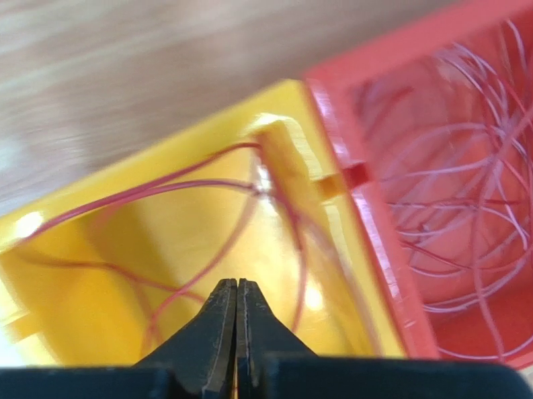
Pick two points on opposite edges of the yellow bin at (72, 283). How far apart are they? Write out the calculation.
True span ≈ 11.8 cm
Edges: (20, 350), (355, 214)
Apparent span = √((355 - 20)² + (350 - 214)²) = 362 px
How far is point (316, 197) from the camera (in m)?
0.136
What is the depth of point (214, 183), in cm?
20.9
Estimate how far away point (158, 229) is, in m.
0.213
